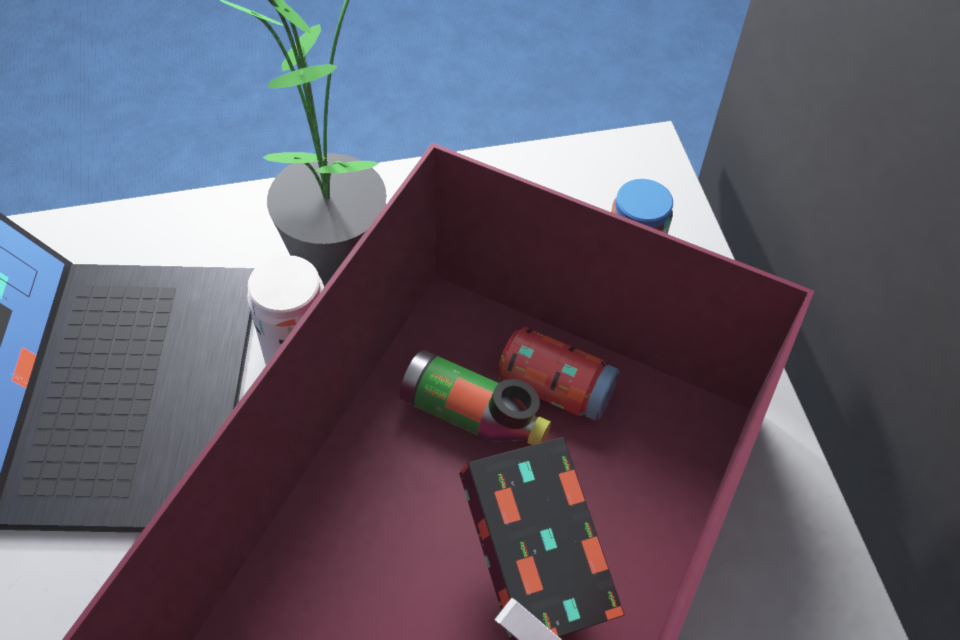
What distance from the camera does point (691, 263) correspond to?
3.218ft

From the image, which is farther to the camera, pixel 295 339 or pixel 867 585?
pixel 867 585

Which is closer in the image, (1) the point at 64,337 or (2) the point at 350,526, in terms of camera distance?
(2) the point at 350,526

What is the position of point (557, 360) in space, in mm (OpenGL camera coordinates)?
(81, -43, -1068)

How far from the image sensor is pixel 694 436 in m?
1.094

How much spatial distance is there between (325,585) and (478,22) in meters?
1.768

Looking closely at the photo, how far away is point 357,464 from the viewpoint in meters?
1.065

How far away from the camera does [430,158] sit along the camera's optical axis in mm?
1033

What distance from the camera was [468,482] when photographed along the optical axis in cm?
92.9

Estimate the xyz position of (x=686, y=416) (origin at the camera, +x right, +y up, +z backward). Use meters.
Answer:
(0.225, -0.105, -1.108)

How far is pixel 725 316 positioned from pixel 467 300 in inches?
12.31

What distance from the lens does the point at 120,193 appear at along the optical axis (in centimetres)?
212.0

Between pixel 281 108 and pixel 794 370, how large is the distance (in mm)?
1402

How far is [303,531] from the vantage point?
40.22 inches

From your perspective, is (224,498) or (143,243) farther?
(143,243)

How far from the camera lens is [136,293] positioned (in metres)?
1.171

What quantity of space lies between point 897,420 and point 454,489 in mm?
471
